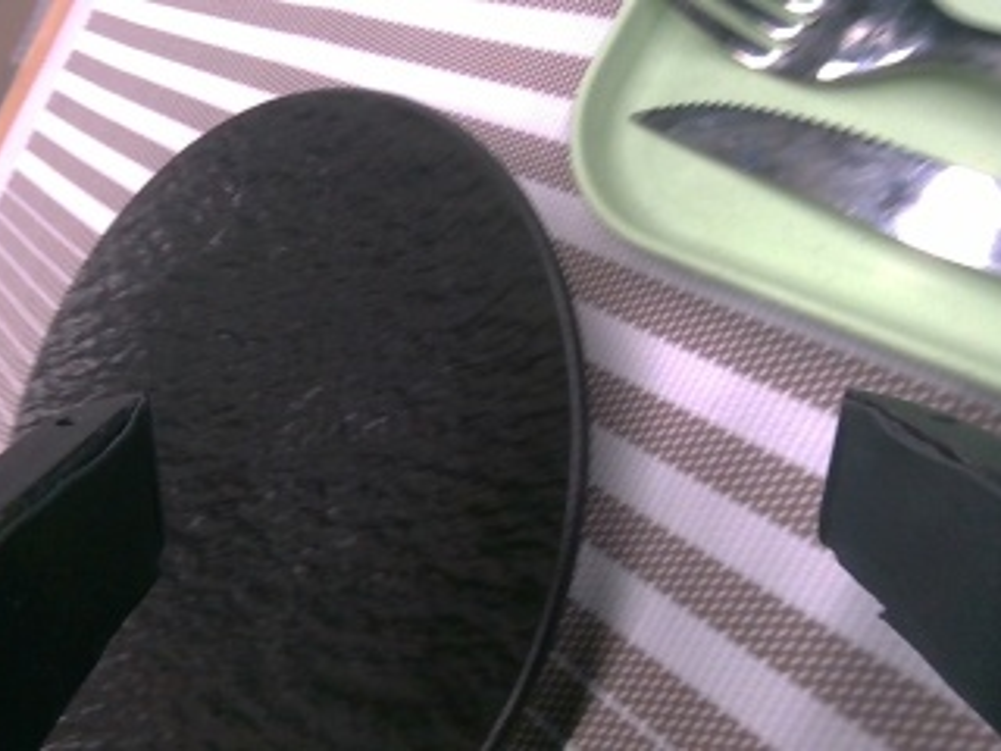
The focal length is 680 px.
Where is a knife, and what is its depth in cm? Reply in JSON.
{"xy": [958, 214], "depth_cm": 11.8}
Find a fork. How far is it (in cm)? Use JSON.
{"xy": [811, 39], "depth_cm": 13.9}
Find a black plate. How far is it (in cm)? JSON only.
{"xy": [320, 295], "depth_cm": 18.9}
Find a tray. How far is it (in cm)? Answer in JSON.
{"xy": [993, 333], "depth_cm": 11.1}
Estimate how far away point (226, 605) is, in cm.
18.1
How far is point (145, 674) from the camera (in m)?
0.19
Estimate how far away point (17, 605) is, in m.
0.06
